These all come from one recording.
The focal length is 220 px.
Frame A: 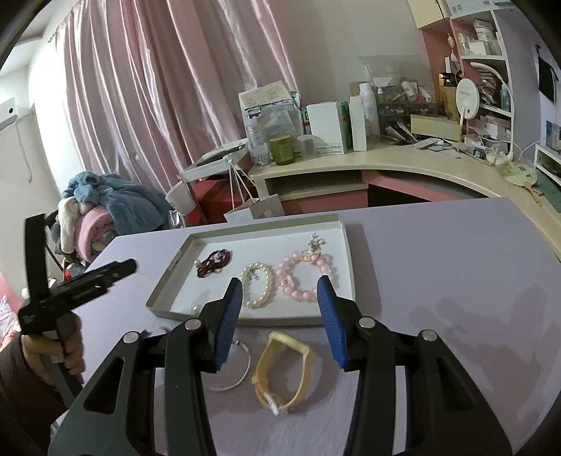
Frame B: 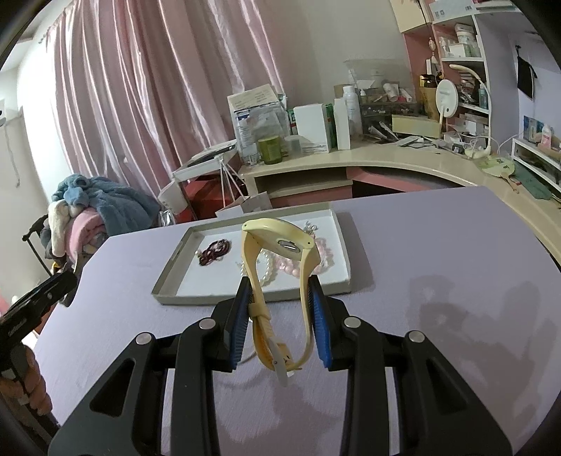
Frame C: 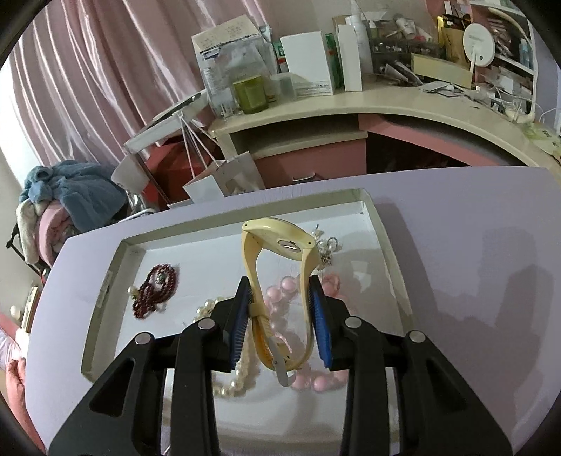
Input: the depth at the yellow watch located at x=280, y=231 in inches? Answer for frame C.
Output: 4.7 in from the camera.
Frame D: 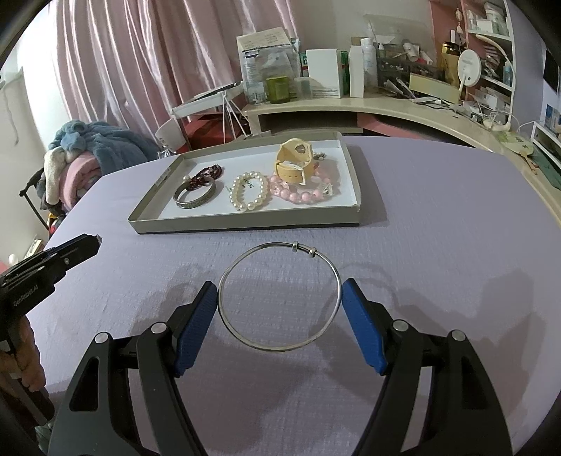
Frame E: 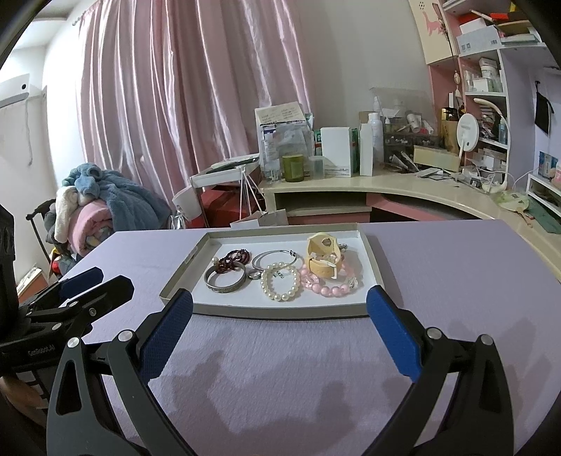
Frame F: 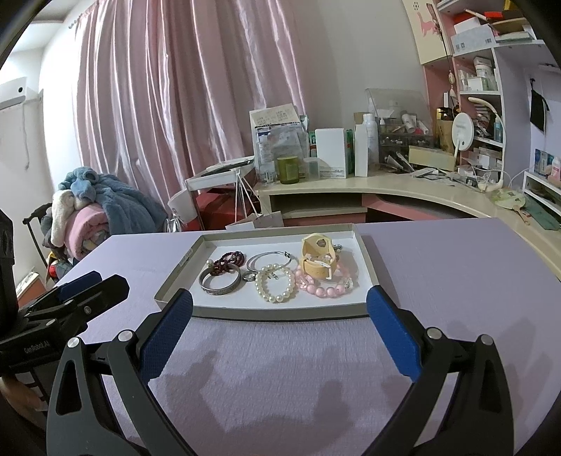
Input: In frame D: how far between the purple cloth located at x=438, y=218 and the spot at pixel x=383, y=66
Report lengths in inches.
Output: Close to 32.8 in.
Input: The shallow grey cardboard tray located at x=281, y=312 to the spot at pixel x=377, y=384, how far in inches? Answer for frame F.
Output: Just about 5.2 in.
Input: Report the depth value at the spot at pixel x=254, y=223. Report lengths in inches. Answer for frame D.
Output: Approximately 8.7 in.
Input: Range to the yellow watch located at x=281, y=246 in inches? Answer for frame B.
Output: 5.1 in from the camera.
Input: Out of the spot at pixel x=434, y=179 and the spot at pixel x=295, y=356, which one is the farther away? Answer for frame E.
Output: The spot at pixel x=434, y=179, I'd say.
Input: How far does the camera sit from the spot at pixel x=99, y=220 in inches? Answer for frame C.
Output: It's 28.5 in away.
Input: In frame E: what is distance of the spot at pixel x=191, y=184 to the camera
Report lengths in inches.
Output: I'd estimate 28.9 in.
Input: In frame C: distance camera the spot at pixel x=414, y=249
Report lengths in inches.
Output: 6.1 in from the camera.
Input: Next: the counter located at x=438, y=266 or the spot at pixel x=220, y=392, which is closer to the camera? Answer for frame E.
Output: The spot at pixel x=220, y=392 sits closer.
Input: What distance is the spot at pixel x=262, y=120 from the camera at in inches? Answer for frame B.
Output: The camera is 28.7 in from the spot at pixel x=262, y=120.
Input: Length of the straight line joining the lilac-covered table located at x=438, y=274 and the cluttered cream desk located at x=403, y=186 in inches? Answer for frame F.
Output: Looks like 18.6 in.
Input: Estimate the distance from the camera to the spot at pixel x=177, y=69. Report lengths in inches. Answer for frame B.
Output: Depth: 31.5 in.
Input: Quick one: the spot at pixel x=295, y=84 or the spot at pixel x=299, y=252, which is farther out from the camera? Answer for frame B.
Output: My answer is the spot at pixel x=295, y=84.
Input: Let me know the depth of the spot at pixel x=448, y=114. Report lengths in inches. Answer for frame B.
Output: Estimated at 23.0 in.
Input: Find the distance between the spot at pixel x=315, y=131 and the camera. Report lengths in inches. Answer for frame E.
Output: About 30.5 in.
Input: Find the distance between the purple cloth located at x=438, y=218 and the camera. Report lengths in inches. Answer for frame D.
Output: About 7.8 in.
